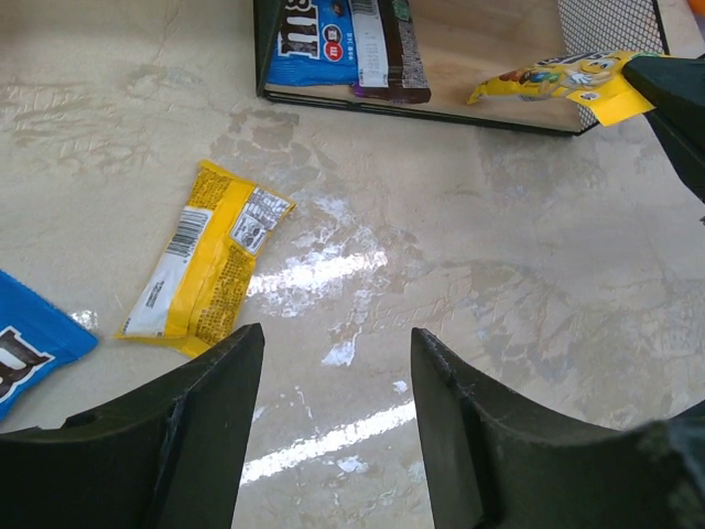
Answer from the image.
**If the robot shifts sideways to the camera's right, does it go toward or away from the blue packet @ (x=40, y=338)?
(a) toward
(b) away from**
b

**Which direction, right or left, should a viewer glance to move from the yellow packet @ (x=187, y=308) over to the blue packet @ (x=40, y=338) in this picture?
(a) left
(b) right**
a

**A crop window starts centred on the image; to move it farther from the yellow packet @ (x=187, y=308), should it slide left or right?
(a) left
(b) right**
b

